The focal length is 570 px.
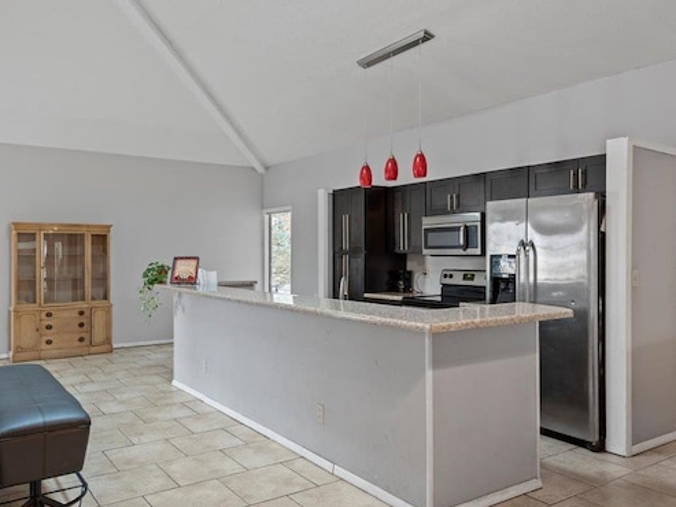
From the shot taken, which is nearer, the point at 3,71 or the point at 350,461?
the point at 350,461

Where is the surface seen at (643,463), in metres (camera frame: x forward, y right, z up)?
(3.67, 1.94, -1.34)

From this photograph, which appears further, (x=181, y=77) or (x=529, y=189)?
(x=181, y=77)

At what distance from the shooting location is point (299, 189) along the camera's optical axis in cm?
806

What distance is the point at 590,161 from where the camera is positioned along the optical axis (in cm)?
432

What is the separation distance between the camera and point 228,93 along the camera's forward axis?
21.6 feet

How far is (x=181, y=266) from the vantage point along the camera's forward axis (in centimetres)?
557

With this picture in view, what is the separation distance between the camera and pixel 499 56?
4.66m

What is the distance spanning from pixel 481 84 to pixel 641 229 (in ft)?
6.28

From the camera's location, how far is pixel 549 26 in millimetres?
4190

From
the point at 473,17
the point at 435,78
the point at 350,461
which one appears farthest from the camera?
the point at 435,78

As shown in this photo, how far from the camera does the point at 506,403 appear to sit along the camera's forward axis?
123 inches

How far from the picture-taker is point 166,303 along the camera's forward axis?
807 centimetres

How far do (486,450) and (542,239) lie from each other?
1748 millimetres

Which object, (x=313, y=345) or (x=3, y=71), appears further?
(x=3, y=71)

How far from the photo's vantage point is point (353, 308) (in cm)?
325

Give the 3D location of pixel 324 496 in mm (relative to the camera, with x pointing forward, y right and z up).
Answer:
(3089, -77, -1338)

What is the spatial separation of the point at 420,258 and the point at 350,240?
0.81 meters

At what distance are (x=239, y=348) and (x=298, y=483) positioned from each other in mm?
1459

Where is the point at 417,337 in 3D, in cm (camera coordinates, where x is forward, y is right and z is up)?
(286, 40, -42)

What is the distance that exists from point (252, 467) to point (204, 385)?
1682 millimetres

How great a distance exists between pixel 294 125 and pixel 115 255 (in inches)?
118

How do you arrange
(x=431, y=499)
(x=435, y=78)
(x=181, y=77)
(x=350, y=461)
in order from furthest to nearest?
(x=181, y=77) > (x=435, y=78) > (x=350, y=461) > (x=431, y=499)
